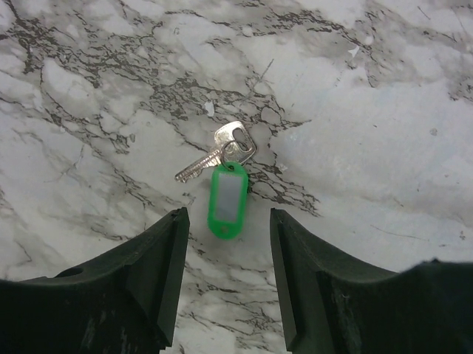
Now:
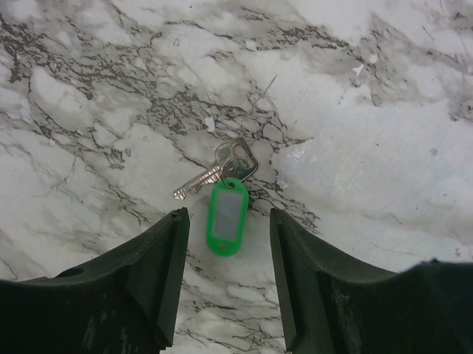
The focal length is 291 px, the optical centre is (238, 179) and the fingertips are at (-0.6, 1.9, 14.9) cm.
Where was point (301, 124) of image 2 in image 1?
[299, 107]
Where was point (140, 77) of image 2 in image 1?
[142, 65]
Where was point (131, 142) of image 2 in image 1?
[136, 128]
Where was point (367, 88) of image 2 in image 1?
[363, 69]
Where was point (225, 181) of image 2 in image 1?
[224, 164]
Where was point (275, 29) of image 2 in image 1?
[270, 15]
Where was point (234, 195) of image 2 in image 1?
[234, 178]
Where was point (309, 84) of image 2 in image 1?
[305, 67]
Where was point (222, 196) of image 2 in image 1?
[222, 179]
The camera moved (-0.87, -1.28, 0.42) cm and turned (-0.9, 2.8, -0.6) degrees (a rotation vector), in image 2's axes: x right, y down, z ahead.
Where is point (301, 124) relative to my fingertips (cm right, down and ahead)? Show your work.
In image 1: (299, 107)
Lens distortion: small
Corrected for the turn = (299, 107) rotated by (0.9, -2.8, 0.6) degrees = (285, 103)
Parallax in y = 103 - 124 = -21 px
Pixels from centre = 103 - 179 = -76 px
Depth = (focal length × move down - pixels from centre × move ahead) / parallax = (291 × (-1.28) - (-76) × 0.42) / (-21) = (-372.48 - (-31.92)) / (-21) = -340.56 / (-21) = 16.2 cm
Right of the camera = (x - centre x) × depth / focal length = (301 - 238) × 16.2 / 291 = 3.5 cm
Down from the camera = (y - centre y) × depth / focal length = (124 - 179) × 16.2 / 291 = -3.1 cm
Offset = (right, down, depth) - fingertips = (3.5, -3.1, 16.2) - (-0.6, 1.9, 14.9) = (4.1, -5.0, 1.3) cm
Between the fingers? no
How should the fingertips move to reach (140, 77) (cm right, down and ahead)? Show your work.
In image 1: (142, 65)
Lens distortion: small
Corrected for the turn = (142, 65) rotated by (0.9, -2.8, 0.6) degrees = (127, 57)
Parallax in y = 57 - 77 = -20 px
Pixels from centre = 57 - 179 = -122 px
Depth = (focal length × move down - pixels from centre × move ahead) / parallax = (291 × (-1.28) - (-122) × 0.42) / (-20) = (-372.48 - (-51.24)) / (-20) = -321.24 / (-20) = 16.1 cm
Right of the camera = (x - centre x) × depth / focal length = (140 - 238) × 16.1 / 291 = -5.4 cm
Down from the camera = (y - centre y) × depth / focal length = (77 - 179) × 16.1 / 291 = -5.6 cm
Offset = (right, down, depth) - fingertips = (-5.4, -5.6, 16.1) - (-0.6, 1.9, 14.9) = (-4.8, -7.5, 1.2) cm
Between the fingers? no
